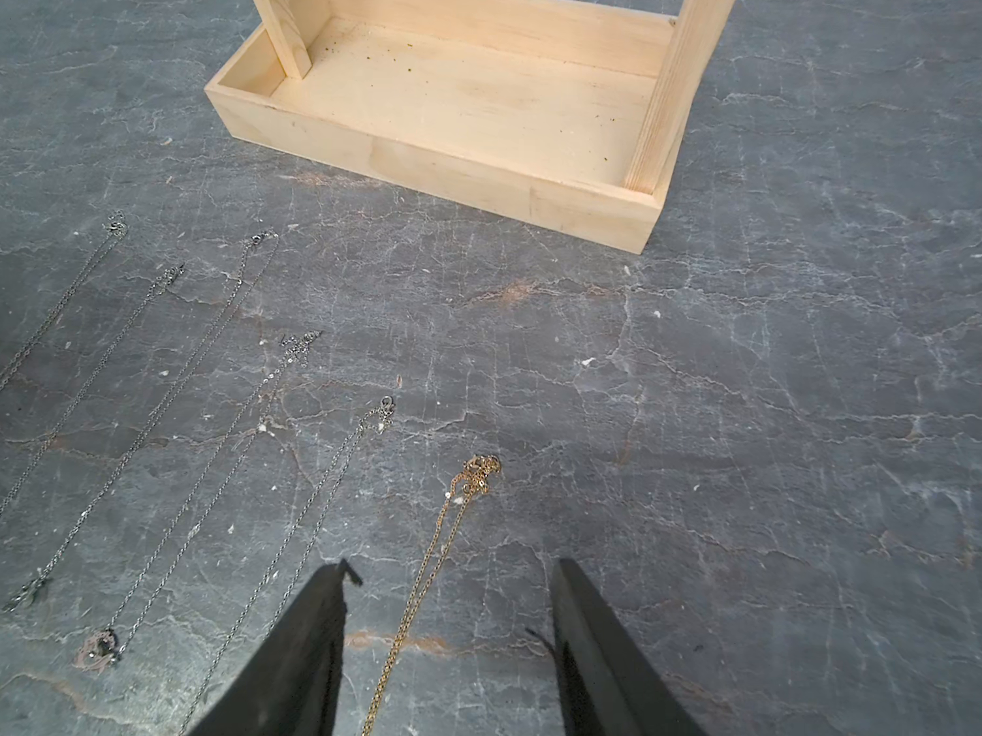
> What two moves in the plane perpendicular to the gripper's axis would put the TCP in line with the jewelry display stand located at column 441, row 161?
Left: 6 mm, then up: 65 mm
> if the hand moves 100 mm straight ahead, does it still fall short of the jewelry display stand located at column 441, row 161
Yes
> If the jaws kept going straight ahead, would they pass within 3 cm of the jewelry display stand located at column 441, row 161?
No
